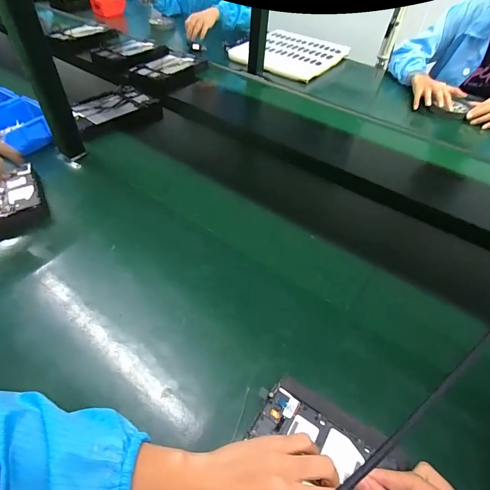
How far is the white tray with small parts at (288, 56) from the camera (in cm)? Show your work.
Opposite edges: (227, 50), (350, 48)
Actual span ≈ 46.2 cm
Span in the image = √((350 - 227)² + (50 - 48)²) = 123 px
Focal length ≈ 310 px
Distance = focal length · actual span / span in the image = 310 · 46.2 / 123 = 116.4 cm
